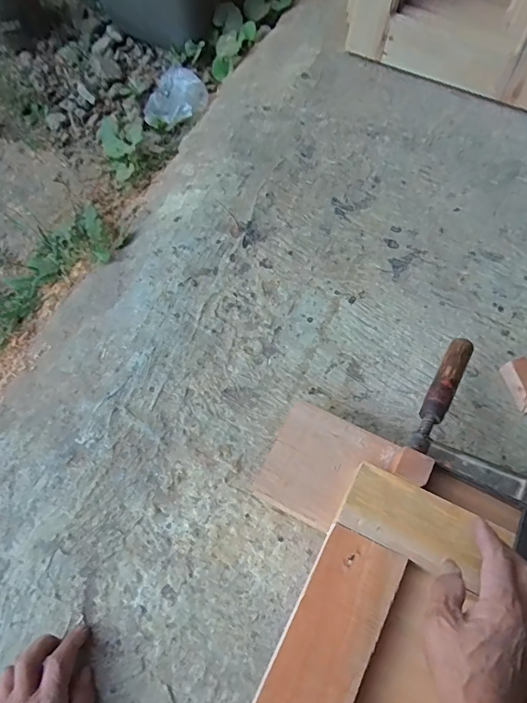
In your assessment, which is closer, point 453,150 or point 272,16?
point 453,150

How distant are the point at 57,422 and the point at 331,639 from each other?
0.424 metres

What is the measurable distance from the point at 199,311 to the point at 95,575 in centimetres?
35.7

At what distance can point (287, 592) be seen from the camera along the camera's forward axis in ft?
1.580

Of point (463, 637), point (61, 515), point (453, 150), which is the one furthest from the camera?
point (453, 150)

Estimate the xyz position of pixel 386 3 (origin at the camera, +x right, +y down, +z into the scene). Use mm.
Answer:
(211, -581, 822)

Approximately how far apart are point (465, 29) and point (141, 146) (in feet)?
1.945

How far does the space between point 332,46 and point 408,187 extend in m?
0.350

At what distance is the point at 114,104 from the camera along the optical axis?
1.044 meters

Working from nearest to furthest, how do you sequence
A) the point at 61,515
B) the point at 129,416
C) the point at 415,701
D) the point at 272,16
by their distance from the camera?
the point at 415,701 < the point at 61,515 < the point at 129,416 < the point at 272,16

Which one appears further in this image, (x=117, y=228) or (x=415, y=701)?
(x=117, y=228)

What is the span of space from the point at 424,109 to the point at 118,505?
822mm

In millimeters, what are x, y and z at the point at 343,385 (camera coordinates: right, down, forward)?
(109, 49, 595)

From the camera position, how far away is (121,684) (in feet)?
1.456

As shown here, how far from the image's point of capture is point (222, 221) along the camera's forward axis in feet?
2.348

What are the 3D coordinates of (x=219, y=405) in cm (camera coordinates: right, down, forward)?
(-5.6, 7.4, 58.2)

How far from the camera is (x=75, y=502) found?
0.529 m

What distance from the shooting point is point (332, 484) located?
0.476 metres

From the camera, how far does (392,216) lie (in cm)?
72.6

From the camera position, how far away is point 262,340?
24.66 inches

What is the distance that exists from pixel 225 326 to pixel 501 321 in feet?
1.299

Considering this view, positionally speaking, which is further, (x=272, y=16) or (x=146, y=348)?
(x=272, y=16)

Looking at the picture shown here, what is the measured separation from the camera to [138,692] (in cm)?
44.1
